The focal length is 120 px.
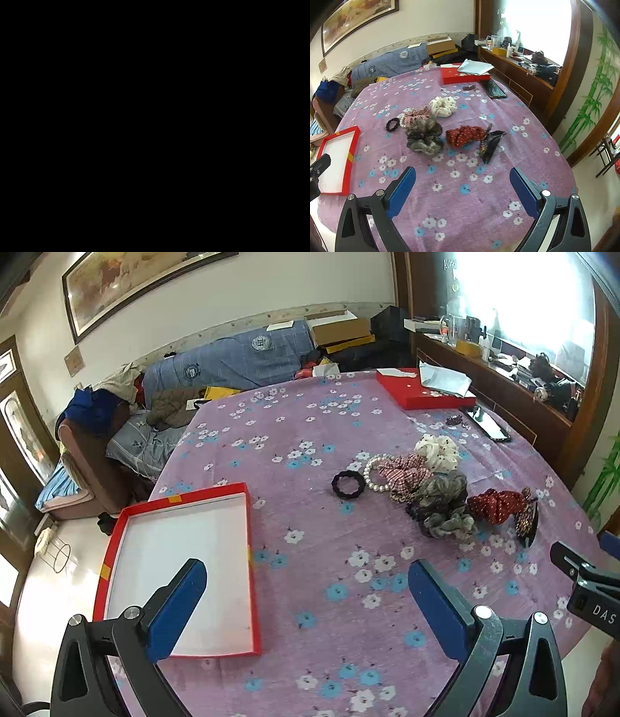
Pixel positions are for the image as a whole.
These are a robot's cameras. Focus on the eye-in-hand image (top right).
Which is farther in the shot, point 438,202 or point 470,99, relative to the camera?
point 470,99

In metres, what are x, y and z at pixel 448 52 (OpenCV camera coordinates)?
(-0.175, -0.964, 1.154)

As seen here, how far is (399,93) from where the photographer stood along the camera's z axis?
0.497m

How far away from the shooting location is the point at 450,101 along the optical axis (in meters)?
0.381

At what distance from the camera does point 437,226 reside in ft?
0.573

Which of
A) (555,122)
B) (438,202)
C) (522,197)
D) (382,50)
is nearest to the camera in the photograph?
(522,197)

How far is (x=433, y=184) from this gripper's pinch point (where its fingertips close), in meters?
0.146

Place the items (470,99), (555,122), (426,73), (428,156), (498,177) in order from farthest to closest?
(426,73) → (555,122) → (470,99) → (428,156) → (498,177)

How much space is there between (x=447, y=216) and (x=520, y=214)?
0.487 feet

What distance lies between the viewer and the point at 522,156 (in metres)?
0.278

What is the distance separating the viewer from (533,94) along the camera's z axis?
526mm

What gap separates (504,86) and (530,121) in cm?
22.4

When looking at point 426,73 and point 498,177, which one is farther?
point 426,73

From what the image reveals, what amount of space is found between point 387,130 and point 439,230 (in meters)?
0.327

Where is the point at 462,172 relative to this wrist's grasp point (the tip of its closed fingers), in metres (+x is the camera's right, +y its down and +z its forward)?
(-0.004, 0.050, 0.128)

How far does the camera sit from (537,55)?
452mm

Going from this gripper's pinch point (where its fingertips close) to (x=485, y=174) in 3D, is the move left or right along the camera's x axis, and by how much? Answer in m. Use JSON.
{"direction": "right", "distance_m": 0.050}

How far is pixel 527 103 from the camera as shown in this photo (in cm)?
59.5

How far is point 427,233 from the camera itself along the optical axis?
162mm

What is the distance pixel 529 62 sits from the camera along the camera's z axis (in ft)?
1.650

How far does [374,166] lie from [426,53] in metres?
1.629

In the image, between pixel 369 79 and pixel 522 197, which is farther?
pixel 369 79

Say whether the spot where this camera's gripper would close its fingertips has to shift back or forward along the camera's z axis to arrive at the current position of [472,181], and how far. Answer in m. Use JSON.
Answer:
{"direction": "forward", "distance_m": 0.114}

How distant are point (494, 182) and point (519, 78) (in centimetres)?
60.5

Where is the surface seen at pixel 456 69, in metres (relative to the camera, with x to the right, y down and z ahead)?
(-0.034, -0.350, 0.579)

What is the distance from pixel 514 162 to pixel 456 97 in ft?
1.043

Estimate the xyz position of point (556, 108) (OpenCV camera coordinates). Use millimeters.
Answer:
(429, -117, 413)
